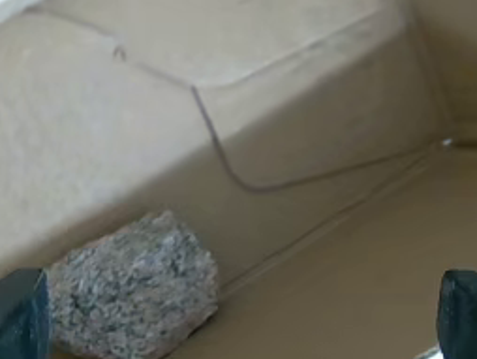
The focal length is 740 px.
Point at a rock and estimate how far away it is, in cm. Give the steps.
Pixel: (130, 294)
Edge pixels: (103, 239), (161, 355)
Span in pixels = sqrt((161 - 103)^2 + (355 - 239)^2) = 130 px
Physical span: about 4.3 cm
Distance = focal length * physical span / span in pixels = 740 * 4.3 / 130 = 24.5 cm
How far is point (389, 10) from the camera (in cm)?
29.1
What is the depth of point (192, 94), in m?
0.27
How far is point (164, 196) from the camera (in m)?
0.27
